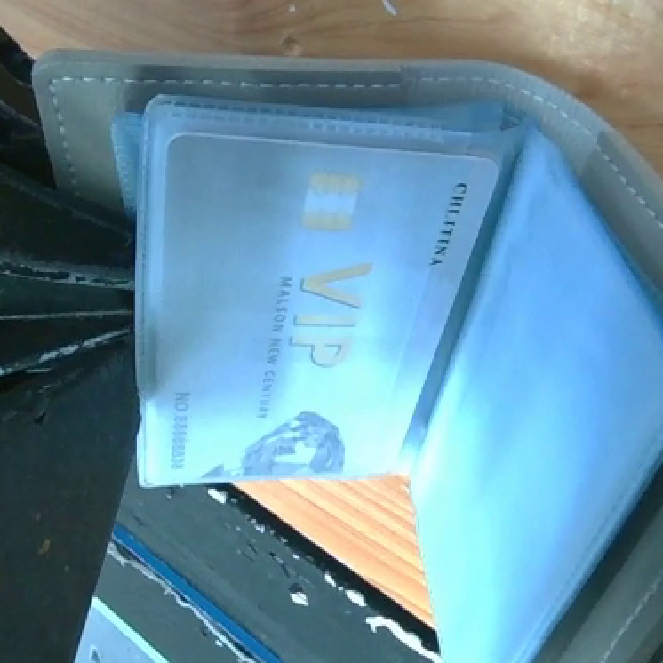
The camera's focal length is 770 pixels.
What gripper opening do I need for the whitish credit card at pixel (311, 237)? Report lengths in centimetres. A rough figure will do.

About 5 cm

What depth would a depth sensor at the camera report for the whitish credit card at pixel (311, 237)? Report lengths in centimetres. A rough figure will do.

About 13 cm

